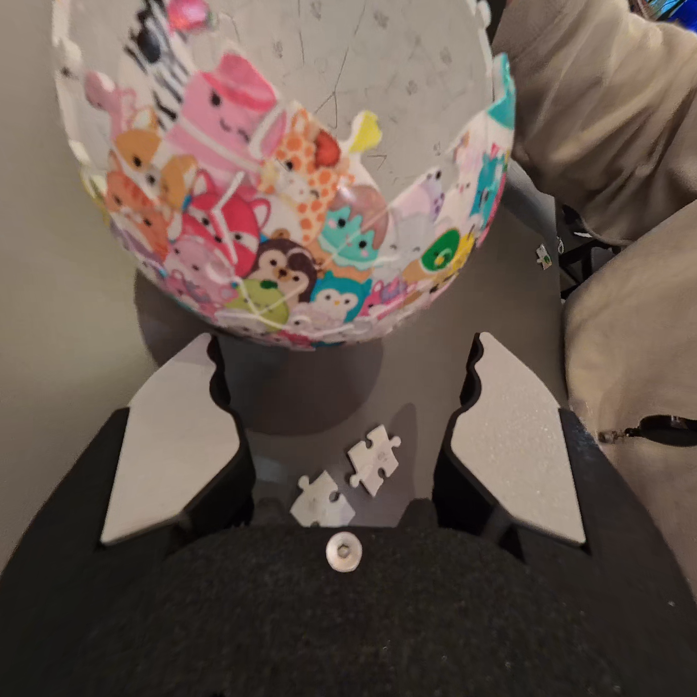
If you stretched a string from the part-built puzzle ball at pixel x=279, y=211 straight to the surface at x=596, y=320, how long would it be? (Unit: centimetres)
They're about 35.3 centimetres apart.
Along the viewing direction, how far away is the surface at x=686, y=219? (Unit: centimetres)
The camera is 25.7 centimetres from the surface at x=686, y=219.
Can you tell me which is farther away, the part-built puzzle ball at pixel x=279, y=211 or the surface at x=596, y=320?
The surface at x=596, y=320.
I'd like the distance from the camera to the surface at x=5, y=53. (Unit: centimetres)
Estimated at 12.6 centimetres.
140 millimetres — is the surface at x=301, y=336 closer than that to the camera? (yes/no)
Yes.
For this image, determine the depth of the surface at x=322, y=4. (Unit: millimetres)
It's 94 millimetres away.
